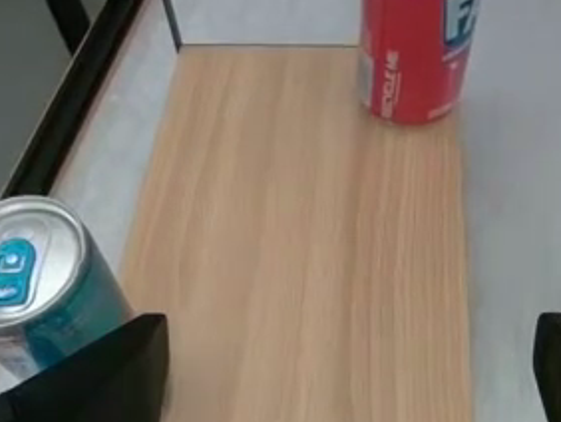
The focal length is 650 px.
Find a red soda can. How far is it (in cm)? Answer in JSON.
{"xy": [420, 0], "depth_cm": 32.3}
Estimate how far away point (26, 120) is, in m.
1.60
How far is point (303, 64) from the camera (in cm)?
44.7
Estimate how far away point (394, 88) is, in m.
0.38
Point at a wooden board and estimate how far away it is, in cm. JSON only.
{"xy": [295, 251], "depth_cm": 36.9}
